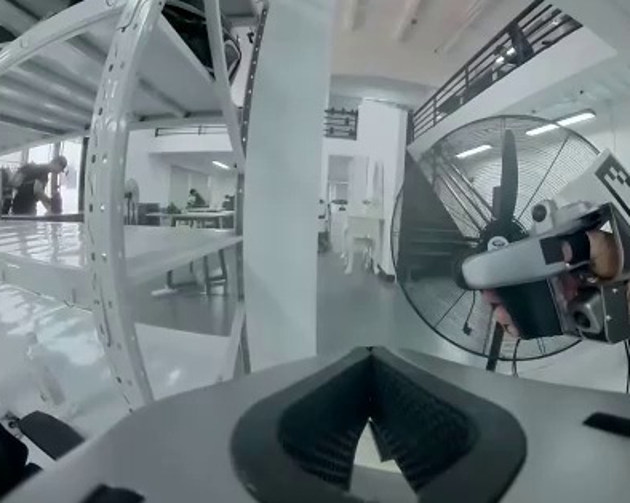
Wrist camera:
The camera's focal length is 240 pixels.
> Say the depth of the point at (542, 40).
roughly 139.8cm
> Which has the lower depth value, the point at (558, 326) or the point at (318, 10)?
the point at (558, 326)
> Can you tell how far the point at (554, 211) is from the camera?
roughly 15.0cm
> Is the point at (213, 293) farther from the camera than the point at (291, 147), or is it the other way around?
the point at (213, 293)
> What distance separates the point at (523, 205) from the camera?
roughly 51.7cm
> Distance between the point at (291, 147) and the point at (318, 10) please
roughly 49.6cm
